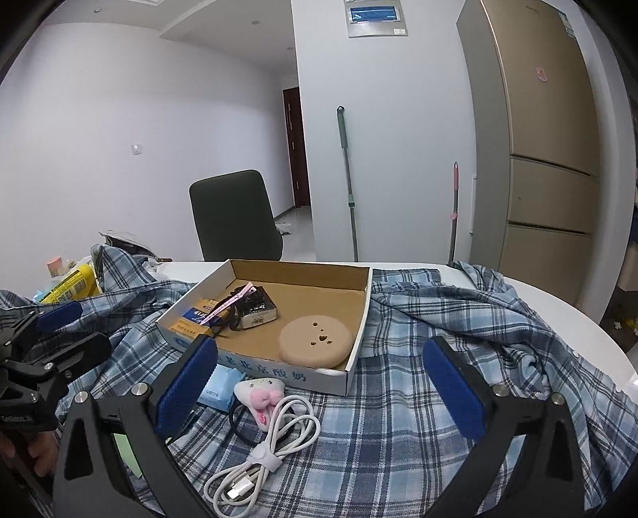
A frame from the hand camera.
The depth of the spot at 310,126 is 1.22 m.
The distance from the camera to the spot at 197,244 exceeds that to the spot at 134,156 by 0.84 m.
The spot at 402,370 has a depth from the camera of 0.22 m.
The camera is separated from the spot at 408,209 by 1.27 m.
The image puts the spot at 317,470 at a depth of 0.14 m.
